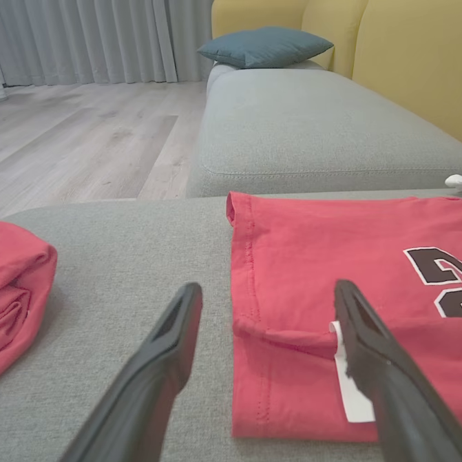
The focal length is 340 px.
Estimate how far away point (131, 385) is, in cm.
6.7
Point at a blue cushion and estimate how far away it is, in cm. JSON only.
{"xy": [266, 44], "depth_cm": 145.4}
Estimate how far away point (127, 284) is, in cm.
25.9
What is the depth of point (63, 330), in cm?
22.2
